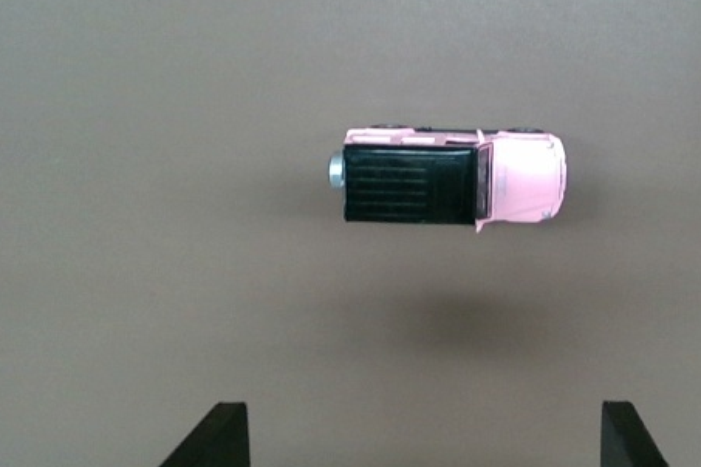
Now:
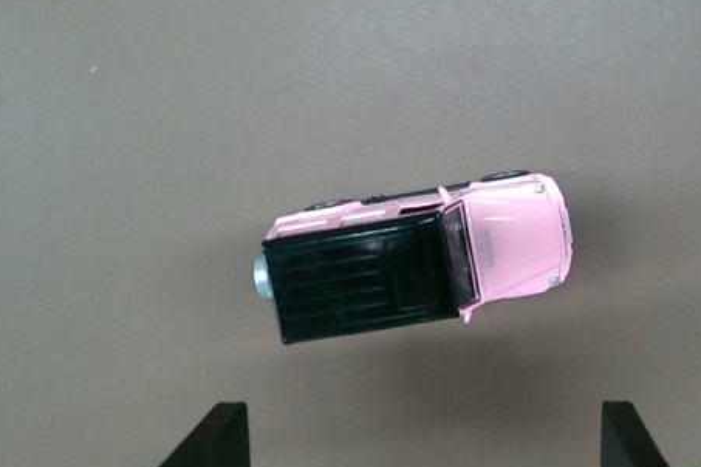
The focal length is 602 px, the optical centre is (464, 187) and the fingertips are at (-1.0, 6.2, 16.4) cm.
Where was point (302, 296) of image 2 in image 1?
[366, 188]
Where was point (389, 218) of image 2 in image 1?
[437, 145]
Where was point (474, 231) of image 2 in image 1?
[496, 166]
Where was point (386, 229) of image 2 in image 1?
[435, 152]
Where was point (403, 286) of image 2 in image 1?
[439, 196]
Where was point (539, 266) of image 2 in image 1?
[537, 202]
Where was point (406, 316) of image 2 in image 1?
[438, 217]
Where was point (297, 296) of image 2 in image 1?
[362, 188]
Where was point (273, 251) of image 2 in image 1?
[350, 152]
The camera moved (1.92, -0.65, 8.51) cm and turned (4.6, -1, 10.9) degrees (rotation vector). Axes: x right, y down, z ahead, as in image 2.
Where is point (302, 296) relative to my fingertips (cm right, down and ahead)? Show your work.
Same point in image 1: (366, 188)
Lens distortion: small
Without the rotation = (366, 188) rotated by (-4.6, 1, -10.9) degrees = (383, 254)
Disparity in x = 383 − 302 = 81 px
Pixels from centre = 383 − 464 = -81 px
Depth = (focal length × move right − pixels from centre × move ahead) / disparity = (602 × 1.92 − (-81) × 8.51) / 81 = (1155.84 − (-689.31)) / 81 = 1845.15 / 81 = 22.8 cm
Right of the camera = (x − centre x) × depth / focal length = (302 − 464) × 22.8 / 602 = -6.1 cm
Down from the camera = (y − centre y) × depth / focal length = (296 − 187) × 22.8 / 602 = 4.1 cm
Offset = (right, down, depth) − fingertips = (-6.1, 4.1, 22.8) − (-1.0, 6.2, 16.4) = (-5.1, -2.1, 6.4) cm
Between the fingers? no
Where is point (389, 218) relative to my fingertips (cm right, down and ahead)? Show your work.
Same point in image 1: (437, 145)
Lens distortion: small
Without the rotation = (437, 145) rotated by (-4.6, 1, -10.9) degrees = (445, 198)
Disparity in x = 445 − 389 = 56 px
Pixels from centre = 445 − 464 = -19 px
Depth = (focal length × move right − pixels from centre × move ahead) / disparity = (602 × 1.92 − (-19) × 8.51) / 56 = (1155.84 − (-161.69)) / 56 = 1317.53 / 56 = 23.5 cm
Right of the camera = (x − centre x) × depth / focal length = (389 − 464) × 23.5 / 602 = -2.9 cm
Down from the camera = (y − centre y) × depth / focal length = (218 − 187) × 23.5 / 602 = 1.2 cm
Offset = (right, down, depth) − fingertips = (-2.9, 1.2, 23.5) − (-1.0, 6.2, 16.4) = (-1.9, -5.0, 7.1) cm
Between the fingers? no
